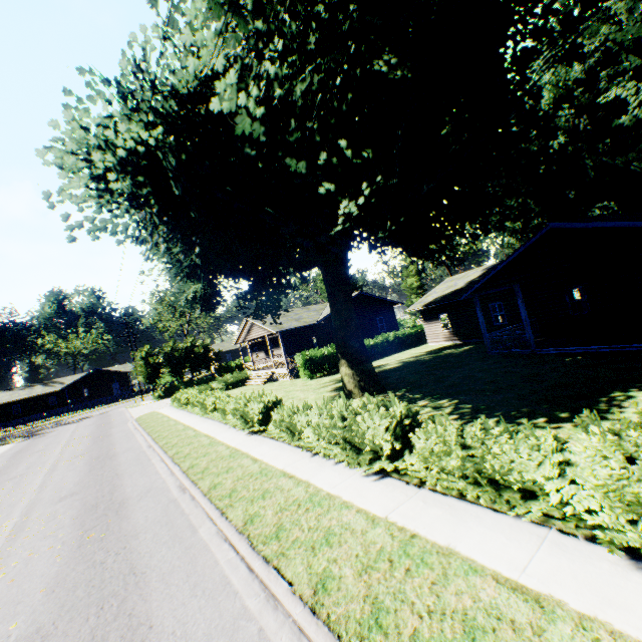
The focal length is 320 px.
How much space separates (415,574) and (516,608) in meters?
1.20

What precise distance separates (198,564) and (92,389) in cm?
7225

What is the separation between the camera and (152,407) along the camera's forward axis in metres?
32.5

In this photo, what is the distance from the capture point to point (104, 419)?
1280 inches

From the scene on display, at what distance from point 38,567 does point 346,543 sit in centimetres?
707

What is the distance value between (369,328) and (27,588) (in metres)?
30.6

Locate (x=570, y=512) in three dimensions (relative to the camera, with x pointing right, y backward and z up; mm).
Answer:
(3303, -4254, -2532)

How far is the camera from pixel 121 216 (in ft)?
42.0

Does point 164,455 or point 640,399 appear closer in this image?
point 640,399

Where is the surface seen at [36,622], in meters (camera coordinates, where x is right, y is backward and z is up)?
(-4.71, -5.32, -4.99)

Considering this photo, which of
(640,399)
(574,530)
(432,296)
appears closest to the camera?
(574,530)

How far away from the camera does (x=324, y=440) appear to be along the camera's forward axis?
9.46m

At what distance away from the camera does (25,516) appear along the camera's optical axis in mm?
10414

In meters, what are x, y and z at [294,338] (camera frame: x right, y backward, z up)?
(-3.01, -36.38, -1.99)

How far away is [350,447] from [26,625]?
21.6ft

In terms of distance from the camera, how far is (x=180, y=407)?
26172 mm

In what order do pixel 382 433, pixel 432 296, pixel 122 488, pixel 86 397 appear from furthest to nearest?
1. pixel 86 397
2. pixel 432 296
3. pixel 122 488
4. pixel 382 433

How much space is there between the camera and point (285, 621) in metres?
4.23

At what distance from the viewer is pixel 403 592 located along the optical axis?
4098mm

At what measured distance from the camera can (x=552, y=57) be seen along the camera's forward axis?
282 inches

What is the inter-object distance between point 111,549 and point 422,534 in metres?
6.75

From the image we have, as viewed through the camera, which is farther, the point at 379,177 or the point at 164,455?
the point at 164,455

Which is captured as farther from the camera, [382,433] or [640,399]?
[640,399]
